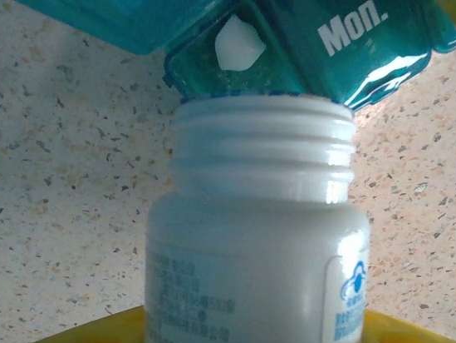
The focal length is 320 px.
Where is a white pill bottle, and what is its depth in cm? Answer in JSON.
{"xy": [259, 241], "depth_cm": 5.0}
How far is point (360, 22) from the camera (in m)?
0.07
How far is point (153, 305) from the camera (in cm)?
6.0
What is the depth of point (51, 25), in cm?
8.9
